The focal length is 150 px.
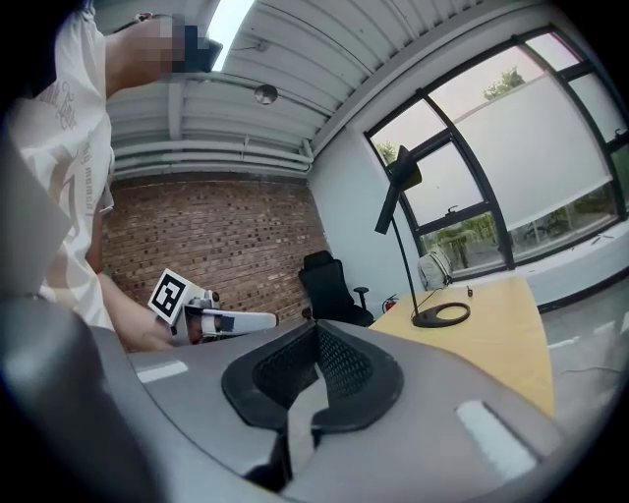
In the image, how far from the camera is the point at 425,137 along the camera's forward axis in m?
1.232

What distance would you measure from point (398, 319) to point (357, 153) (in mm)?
1872

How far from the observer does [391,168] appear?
5.178 feet

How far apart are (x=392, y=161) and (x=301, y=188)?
140.8 centimetres

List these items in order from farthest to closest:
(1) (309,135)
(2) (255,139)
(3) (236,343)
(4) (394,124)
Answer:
(1) (309,135)
(2) (255,139)
(4) (394,124)
(3) (236,343)

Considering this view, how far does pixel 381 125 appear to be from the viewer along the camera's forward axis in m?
1.551

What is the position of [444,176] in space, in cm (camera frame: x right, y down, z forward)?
(135.6, -76.5, 118.4)

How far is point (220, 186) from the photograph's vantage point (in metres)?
1.553

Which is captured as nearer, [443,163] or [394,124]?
[443,163]

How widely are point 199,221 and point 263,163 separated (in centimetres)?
105.7

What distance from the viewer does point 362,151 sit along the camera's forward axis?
62.74 inches

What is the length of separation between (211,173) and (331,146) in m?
1.687

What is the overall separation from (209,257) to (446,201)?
2.533 m

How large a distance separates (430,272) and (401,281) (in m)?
0.345

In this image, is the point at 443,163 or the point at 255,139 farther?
the point at 255,139

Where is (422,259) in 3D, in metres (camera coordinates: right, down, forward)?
(1.089, 0.116, 1.339)

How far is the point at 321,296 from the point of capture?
1.581 metres

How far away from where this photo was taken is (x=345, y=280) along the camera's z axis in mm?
2172

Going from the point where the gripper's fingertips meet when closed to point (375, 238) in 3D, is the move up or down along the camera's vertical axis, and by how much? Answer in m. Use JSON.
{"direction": "up", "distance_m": 0.176}

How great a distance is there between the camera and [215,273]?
4.336 ft

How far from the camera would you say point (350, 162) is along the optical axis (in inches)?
69.24

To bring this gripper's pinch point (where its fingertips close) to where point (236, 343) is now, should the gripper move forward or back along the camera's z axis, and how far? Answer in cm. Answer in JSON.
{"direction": "back", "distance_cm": 3.7}

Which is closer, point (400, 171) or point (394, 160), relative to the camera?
point (400, 171)

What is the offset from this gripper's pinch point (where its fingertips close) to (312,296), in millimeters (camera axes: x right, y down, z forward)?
(-40, 467, 1466)

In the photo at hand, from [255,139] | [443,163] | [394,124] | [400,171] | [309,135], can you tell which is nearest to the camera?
[400,171]

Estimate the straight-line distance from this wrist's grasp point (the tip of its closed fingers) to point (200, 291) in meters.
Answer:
0.211

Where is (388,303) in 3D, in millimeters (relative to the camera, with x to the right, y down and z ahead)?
(799, 603, 1492)
